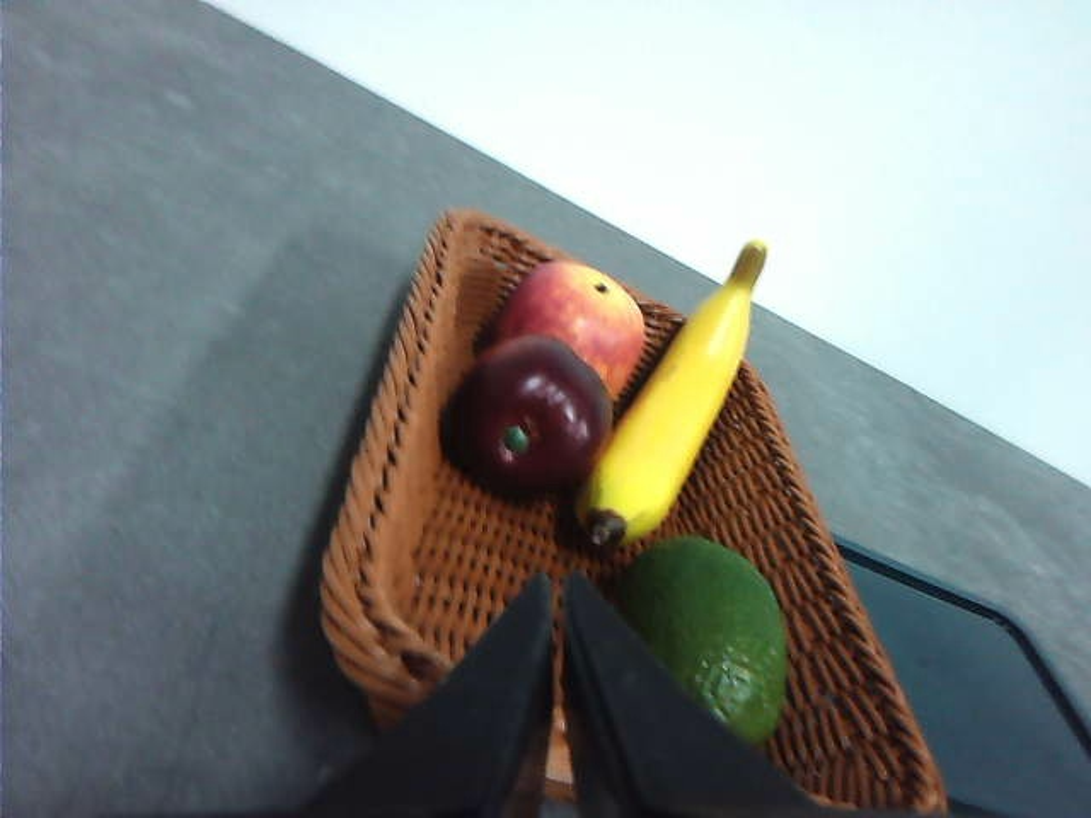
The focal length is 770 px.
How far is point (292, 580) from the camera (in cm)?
24.6
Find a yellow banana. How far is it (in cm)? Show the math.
Position in the image: (669, 418)
Edge pixels: (650, 378), (720, 413)
Span in the image = √((720 - 650)² + (413 - 378)²) = 78 px
Physical span ≈ 3.8 cm
Distance = focal length × physical span / span in the image = 770 × 3.8 / 78 = 37.5 cm
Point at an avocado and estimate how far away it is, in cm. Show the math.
Position in the image: (708, 633)
Edge pixels: (647, 547), (785, 701)
Span in the image = √((785 - 647)² + (701 - 547)²) = 207 px
Physical span ≈ 6.6 cm
Distance = focal length × physical span / span in the image = 770 × 6.6 / 207 = 24.6 cm
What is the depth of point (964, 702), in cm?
40.6
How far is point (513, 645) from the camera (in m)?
0.097
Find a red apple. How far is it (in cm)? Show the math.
Position in the image: (575, 314)
Edge pixels: (512, 293), (644, 350)
Span in the image = √((644 - 512)² + (350 - 293)²) = 144 px
Physical span ≈ 6.6 cm
Distance = focal length × physical span / span in the image = 770 × 6.6 / 144 = 35.3 cm
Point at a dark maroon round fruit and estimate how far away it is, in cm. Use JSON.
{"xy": [531, 414], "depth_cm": 28.9}
